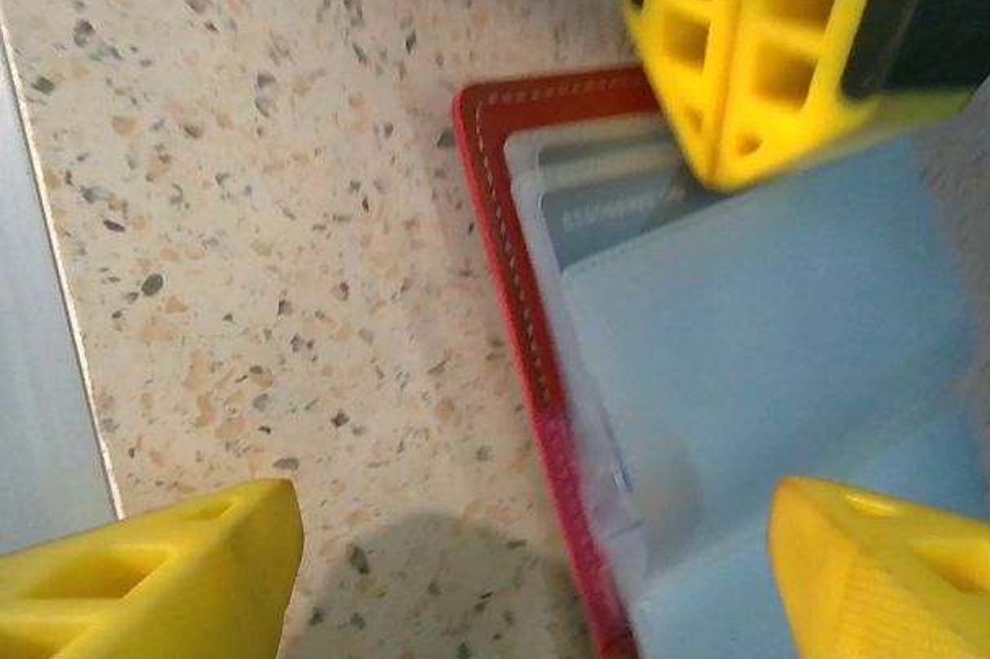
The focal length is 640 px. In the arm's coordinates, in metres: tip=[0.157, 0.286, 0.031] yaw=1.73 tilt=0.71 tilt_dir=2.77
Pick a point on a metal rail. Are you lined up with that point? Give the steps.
Metal rail: pixel (41, 366)
Going straight down, the gripper lands at: (487, 486)
Gap right in the picture ≈ -0.068 m
Gap up in the picture ≈ 0.021 m
Picture right, in the arm's axes = (cos(yaw), sin(yaw)) = (cos(1.73), sin(1.73)) = (-0.159, 0.987)
Picture up, in the arm's axes = (-sin(yaw), cos(yaw)) = (-0.987, -0.159)
Move = gap right × picture right + gap up × picture up = -0.068 × (-0.159, 0.987) + 0.021 × (-0.987, -0.159) = (-0.010, -0.070) m
Target = tip + move = (0.157, 0.286) + (-0.010, -0.070) = (0.147, 0.216) m
Length of the move = √((-0.010)² + (-0.070)²) = 0.071 m
Lined up (within 0.02 m)? 0.071 ≥ 0.02, so no
